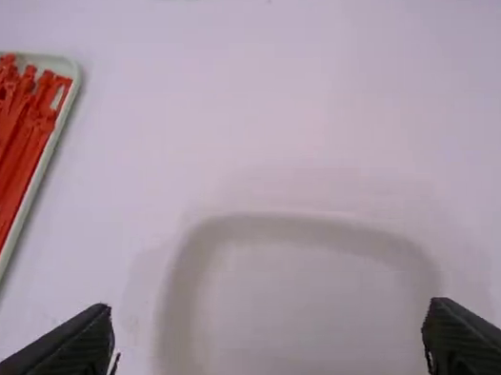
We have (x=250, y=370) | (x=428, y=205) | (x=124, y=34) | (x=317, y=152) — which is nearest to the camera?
(x=250, y=370)

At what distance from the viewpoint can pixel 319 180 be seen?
0.31m

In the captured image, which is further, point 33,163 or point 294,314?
point 33,163

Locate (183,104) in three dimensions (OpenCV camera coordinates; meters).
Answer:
(-0.064, -0.079, 0.359)

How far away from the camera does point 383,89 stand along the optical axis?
0.33 m

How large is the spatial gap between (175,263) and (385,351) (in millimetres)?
158

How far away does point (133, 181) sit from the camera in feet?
1.10

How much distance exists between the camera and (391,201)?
0.965 feet

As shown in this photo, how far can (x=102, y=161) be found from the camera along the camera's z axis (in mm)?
348

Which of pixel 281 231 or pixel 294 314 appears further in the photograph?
pixel 281 231

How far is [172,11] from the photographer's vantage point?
40.8 cm

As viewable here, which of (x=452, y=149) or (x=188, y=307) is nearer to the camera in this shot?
(x=188, y=307)

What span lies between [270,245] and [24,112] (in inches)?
10.84

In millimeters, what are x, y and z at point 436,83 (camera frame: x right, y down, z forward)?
(169, -95, 328)

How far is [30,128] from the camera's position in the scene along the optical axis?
0.36 metres

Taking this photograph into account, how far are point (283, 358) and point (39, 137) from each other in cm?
29.0

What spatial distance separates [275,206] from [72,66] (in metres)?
0.26

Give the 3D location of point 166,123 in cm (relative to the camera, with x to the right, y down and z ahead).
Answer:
(-7.9, -6.0, 35.4)

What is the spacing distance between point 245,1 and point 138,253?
0.28 metres

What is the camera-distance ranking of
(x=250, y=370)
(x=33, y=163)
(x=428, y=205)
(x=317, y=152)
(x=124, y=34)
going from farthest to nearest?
1. (x=124, y=34)
2. (x=33, y=163)
3. (x=317, y=152)
4. (x=428, y=205)
5. (x=250, y=370)

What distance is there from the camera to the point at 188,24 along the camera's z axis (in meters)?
0.40

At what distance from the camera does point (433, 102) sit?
0.32 meters

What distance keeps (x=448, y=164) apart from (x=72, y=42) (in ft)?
1.31
